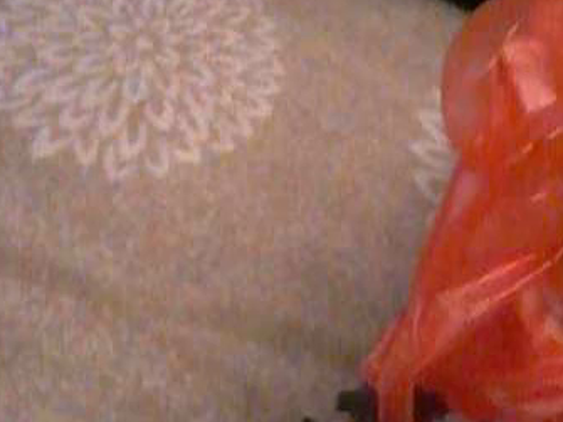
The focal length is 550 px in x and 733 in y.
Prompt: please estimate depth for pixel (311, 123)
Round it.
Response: 26 inches

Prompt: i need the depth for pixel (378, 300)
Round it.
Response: 21 inches

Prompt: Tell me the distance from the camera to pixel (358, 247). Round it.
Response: 22 inches

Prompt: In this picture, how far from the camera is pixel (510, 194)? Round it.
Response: 7 inches

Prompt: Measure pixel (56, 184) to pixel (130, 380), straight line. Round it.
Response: 7 inches

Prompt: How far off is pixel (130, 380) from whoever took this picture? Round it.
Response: 18 inches

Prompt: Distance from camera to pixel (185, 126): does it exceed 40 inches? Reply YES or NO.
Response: NO

